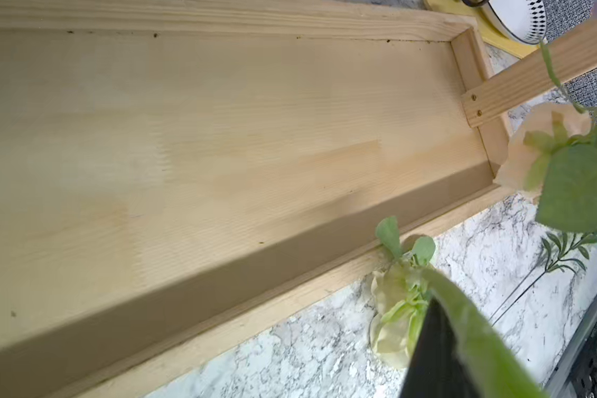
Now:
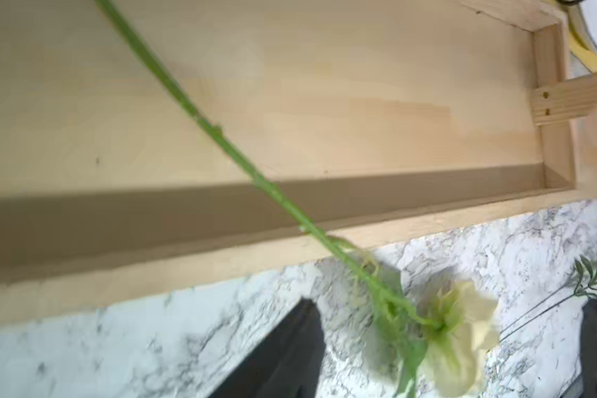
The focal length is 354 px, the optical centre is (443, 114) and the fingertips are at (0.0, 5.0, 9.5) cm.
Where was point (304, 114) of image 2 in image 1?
[225, 196]
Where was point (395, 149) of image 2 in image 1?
[330, 198]
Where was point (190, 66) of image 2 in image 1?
[88, 191]
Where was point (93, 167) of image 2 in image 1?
[11, 321]
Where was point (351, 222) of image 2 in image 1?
[297, 281]
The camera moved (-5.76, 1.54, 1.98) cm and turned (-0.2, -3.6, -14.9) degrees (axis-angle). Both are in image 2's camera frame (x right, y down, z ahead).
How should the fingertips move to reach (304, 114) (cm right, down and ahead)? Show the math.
Same point in image 1: (225, 196)
Lens distortion: small
With the camera's turn undone = (225, 196) rotated by (0.2, 3.6, 14.9) degrees = (242, 138)
Shift in x = 242 - 304 = -62 px
Pixels from centre = 242 - 443 = -201 px
Depth = (focal length × move right - pixels from centre × move ahead) / shift = (354 × (-5.76) - (-201) × 1.98) / (-62) = (-2039.04 - (-397.98)) / (-62) = -1641.06 / (-62) = 26.5 cm
Right of the camera = (x - centre x) × depth / focal length = (304 - 443) × 26.5 / 354 = -10.4 cm
Down from the camera = (y - centre y) × depth / focal length = (114 - 114) × 26.5 / 354 = 0.0 cm
From the fingertips = (right, down, depth) - fingertips = (-10.4, 0.0, 26.5) - (0.0, 5.0, 9.5) = (-10.4, -5.0, 17.0) cm
Between the fingers? no
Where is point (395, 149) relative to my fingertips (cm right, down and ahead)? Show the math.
Same point in image 1: (330, 198)
Lens distortion: small
With the camera's turn undone = (330, 198) rotated by (0.2, 3.6, 14.9) degrees = (337, 167)
Shift in x = 337 - 395 = -58 px
Pixels from centre = 337 - 443 = -106 px
Depth = (focal length × move right - pixels from centre × move ahead) / shift = (354 × (-5.76) - (-106) × 1.98) / (-58) = (-2039.04 - (-209.88)) / (-58) = -1829.16 / (-58) = 31.5 cm
Right of the camera ≈ -4.3 cm
Down from the camera ≈ 2.9 cm
From the fingertips = (right, down, depth) - fingertips = (-4.3, 2.9, 31.5) - (0.0, 5.0, 9.5) = (-4.3, -2.1, 22.0) cm
Between the fingers? no
